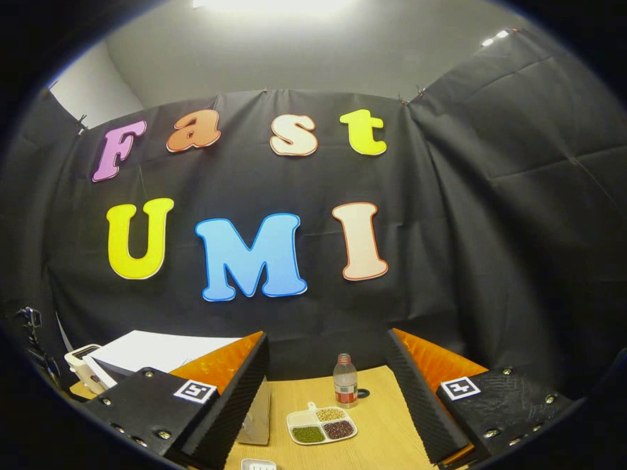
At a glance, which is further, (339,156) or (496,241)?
(339,156)

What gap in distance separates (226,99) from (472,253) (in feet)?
3.794

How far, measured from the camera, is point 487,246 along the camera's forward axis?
1.848 ft

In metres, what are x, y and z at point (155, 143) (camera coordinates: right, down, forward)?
(-0.619, -0.407, 0.647)

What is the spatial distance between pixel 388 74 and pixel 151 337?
7.433 ft

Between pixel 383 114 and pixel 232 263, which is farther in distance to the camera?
pixel 383 114

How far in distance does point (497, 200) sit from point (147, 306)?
1.204 m

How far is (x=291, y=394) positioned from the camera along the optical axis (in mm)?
523

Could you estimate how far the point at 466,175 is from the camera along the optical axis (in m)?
0.628

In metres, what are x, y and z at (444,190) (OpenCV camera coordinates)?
(0.487, -0.192, 0.724)

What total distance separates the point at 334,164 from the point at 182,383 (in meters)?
0.828

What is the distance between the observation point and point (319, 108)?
0.820 metres

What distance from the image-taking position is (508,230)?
0.489 m

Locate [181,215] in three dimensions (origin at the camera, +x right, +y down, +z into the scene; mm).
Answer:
(-438, -76, 654)

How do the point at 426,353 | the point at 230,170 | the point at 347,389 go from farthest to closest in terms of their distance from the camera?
the point at 230,170, the point at 347,389, the point at 426,353

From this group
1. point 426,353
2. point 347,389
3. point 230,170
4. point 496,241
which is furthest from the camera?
point 230,170

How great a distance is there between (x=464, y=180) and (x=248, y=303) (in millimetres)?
875

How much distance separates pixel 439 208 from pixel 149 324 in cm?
115.7

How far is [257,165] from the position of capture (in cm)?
73.2

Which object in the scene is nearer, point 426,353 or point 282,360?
point 426,353

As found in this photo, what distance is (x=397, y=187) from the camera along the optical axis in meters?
0.803

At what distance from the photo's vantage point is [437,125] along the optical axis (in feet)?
2.334

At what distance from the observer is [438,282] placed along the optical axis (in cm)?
71.5
